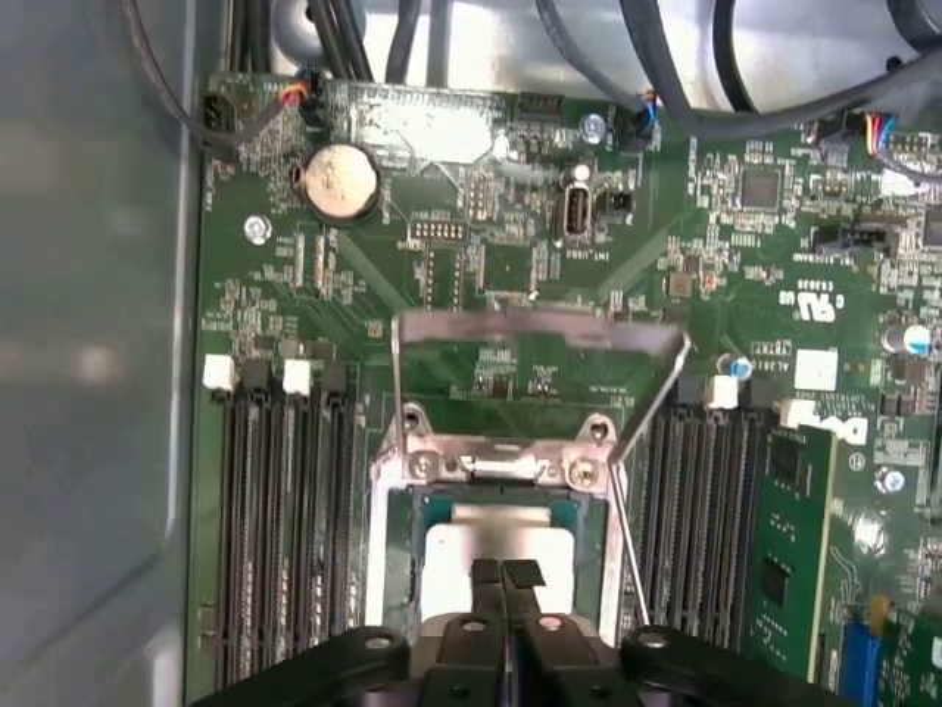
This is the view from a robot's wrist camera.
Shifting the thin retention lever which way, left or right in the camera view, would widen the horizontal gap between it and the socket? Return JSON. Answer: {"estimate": "right"}
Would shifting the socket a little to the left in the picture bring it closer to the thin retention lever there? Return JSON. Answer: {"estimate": "no"}
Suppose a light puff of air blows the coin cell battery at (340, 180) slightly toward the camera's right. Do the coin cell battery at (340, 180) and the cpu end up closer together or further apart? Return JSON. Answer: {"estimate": "closer together"}
